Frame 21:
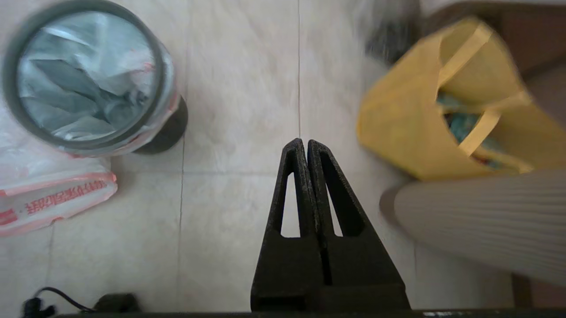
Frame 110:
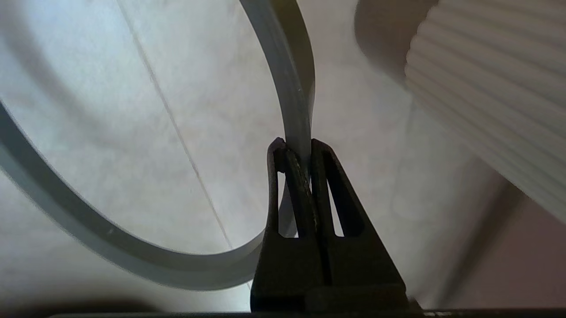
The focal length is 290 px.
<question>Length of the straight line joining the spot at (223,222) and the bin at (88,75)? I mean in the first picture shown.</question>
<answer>That's roughly 43.0 centimeters.</answer>
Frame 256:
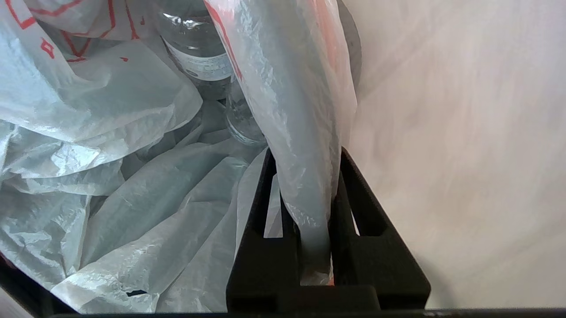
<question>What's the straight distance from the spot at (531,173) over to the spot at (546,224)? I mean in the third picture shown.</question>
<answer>Around 7.6 centimeters, point to point.</answer>
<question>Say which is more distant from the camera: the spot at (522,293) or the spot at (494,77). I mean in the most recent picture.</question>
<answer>Farther: the spot at (522,293)</answer>
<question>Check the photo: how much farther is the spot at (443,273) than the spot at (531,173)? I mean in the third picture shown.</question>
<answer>Just about 8.3 centimeters.</answer>
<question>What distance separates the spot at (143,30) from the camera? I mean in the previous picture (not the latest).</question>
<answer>It's roughly 25.2 centimeters from the lens.</answer>
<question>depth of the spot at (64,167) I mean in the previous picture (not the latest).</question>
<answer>Maybe 31.2 centimeters.</answer>
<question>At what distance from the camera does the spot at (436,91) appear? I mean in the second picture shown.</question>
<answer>It's roughly 21.3 centimeters from the lens.</answer>
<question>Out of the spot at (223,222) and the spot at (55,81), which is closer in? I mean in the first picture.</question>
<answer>Should be the spot at (55,81).</answer>
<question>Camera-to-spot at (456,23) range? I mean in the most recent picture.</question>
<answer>I'd estimate 32.6 centimeters.</answer>
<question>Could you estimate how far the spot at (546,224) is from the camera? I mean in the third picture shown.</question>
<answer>That's 36.7 centimeters.</answer>
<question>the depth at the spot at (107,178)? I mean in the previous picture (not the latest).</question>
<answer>33.5 centimeters, roughly.</answer>
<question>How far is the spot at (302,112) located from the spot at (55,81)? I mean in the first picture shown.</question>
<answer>Roughly 53.9 centimeters in a straight line.</answer>
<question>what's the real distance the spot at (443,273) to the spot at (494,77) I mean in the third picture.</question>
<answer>I'd say 29.3 centimeters.</answer>
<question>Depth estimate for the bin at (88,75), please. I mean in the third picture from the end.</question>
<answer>52.1 centimeters.</answer>
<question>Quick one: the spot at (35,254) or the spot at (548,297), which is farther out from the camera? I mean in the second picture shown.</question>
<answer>The spot at (548,297) is further away.</answer>
